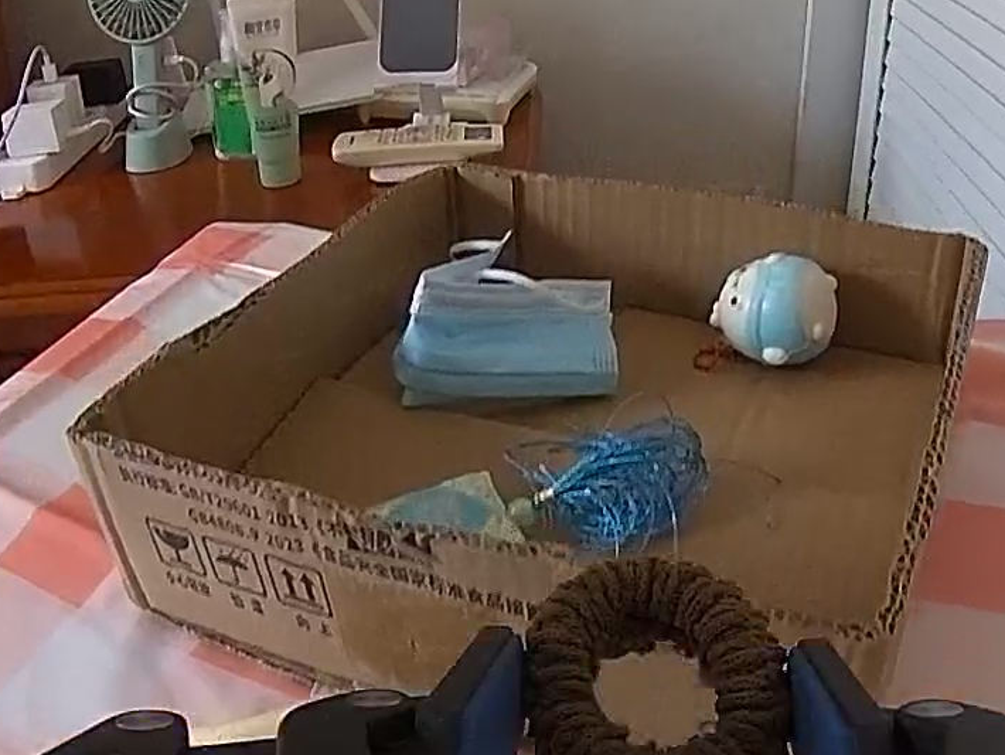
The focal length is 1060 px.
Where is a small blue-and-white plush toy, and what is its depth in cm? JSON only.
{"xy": [776, 308], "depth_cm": 42.1}
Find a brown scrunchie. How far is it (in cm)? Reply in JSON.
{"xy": [619, 608], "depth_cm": 14.3}
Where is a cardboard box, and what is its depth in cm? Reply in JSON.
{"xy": [241, 429], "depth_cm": 37.8}
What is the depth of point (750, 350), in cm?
43.5
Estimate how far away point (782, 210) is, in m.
0.44
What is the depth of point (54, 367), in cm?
46.8
